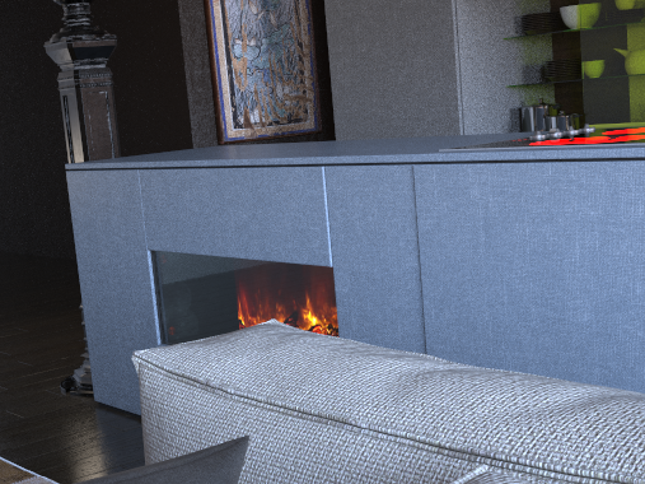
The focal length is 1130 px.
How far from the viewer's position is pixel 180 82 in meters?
6.62

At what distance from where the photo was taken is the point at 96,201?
3.66m

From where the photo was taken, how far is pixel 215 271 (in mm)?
3209

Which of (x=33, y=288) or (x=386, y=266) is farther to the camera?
(x=33, y=288)

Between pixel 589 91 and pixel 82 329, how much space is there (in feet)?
8.63

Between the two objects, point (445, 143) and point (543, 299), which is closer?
point (543, 299)

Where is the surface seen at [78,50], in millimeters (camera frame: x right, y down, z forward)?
(-861, -674, 3982)

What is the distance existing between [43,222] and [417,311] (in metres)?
6.21

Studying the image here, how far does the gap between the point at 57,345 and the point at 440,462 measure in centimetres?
408

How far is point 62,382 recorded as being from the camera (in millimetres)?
4217

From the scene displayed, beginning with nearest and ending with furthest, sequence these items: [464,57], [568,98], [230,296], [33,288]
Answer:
[230,296] → [464,57] → [568,98] → [33,288]

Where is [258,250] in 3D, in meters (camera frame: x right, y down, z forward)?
(-0.17, 0.02, 3.00)

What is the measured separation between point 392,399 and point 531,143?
51.2 inches

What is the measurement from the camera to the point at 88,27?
4.03 metres

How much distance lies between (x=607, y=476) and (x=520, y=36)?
481 centimetres

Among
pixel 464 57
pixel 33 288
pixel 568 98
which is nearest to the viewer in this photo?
pixel 464 57

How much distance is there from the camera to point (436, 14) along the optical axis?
554 cm

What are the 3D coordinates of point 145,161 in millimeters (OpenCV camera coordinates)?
(-538, -245, 3429)

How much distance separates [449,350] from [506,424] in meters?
1.38

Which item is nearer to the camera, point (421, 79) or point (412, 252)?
point (412, 252)

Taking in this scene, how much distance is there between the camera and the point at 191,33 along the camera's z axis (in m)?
6.58

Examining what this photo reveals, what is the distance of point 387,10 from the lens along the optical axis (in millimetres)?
5797

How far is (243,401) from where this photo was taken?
1.40 metres
